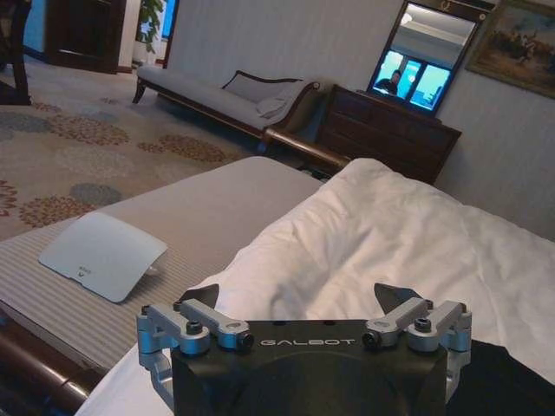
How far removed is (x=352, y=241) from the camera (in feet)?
2.471

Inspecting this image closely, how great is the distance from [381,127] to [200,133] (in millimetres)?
1639

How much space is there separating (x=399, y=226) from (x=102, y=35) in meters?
4.236

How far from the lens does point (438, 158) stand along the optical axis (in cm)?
285.4

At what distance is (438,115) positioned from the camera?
10.433 feet

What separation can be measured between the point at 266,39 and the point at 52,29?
212.0 cm

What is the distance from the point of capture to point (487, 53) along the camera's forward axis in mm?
2916

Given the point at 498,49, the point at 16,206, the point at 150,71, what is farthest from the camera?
the point at 150,71

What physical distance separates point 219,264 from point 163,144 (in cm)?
210.9

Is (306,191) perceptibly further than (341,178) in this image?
Yes

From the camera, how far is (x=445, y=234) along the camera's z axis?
1.009m

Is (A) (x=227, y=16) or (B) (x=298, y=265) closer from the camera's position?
(B) (x=298, y=265)

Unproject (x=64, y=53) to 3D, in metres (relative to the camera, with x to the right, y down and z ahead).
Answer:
(-2.248, -1.690, 3.558)

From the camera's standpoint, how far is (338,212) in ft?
2.729

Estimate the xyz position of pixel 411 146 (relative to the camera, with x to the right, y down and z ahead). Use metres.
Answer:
(1.123, -0.579, 2.902)

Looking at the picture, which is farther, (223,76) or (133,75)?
(133,75)

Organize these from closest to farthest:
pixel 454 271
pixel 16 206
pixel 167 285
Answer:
pixel 167 285 → pixel 454 271 → pixel 16 206

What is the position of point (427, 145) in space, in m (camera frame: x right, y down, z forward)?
(1.236, -0.578, 2.854)

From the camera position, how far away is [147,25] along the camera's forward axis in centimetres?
469.6

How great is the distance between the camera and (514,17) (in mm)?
2793

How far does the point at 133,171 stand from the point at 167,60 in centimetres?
233.6

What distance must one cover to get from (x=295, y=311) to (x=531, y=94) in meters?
3.441

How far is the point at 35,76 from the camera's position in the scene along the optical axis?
3.050m
